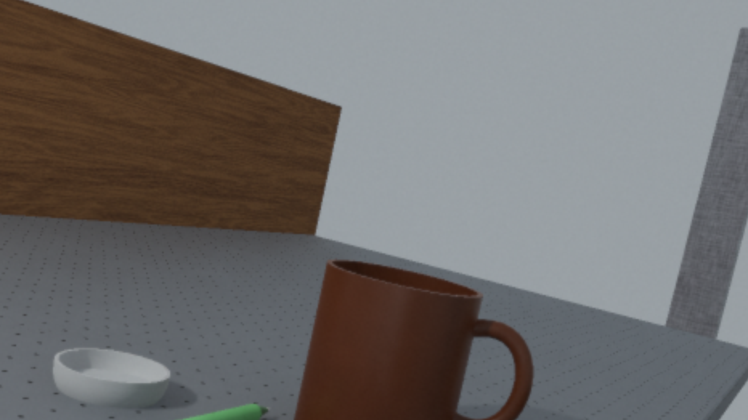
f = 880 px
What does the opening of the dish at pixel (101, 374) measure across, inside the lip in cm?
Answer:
6
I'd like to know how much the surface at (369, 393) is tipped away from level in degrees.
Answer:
90
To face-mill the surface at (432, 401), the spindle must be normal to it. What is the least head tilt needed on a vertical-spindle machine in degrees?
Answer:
90
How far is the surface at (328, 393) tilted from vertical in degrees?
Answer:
0
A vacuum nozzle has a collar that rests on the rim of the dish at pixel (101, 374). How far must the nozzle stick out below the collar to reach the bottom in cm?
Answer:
1
